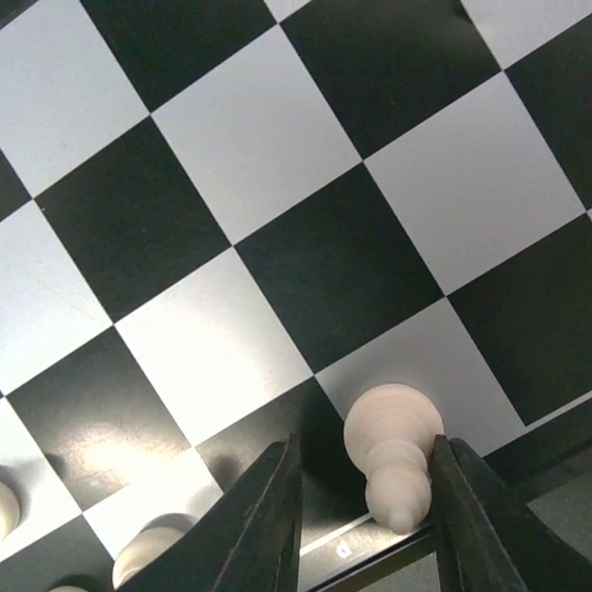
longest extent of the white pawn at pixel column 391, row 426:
1.0 inches
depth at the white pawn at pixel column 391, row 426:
3.6 inches
